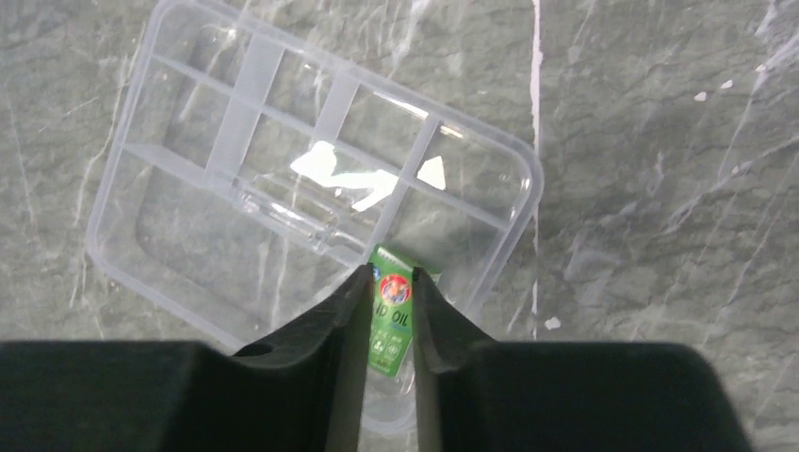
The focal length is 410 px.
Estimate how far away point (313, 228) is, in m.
0.22
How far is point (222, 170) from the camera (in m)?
0.23
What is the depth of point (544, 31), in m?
0.19
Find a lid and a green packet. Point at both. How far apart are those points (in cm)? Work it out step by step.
Lid: pixel (286, 162), depth: about 22.1 cm
Green packet: pixel (392, 333), depth: about 19.8 cm
Gap in the image plane: about 10.4 cm
Depth gap = 22.1 - 19.8 = 2.3 cm
Straight-line distance = sqrt(gap in the image plane^2 + depth gap^2) = sqrt(10.4^2 + 2.3^2) = 10.7 cm
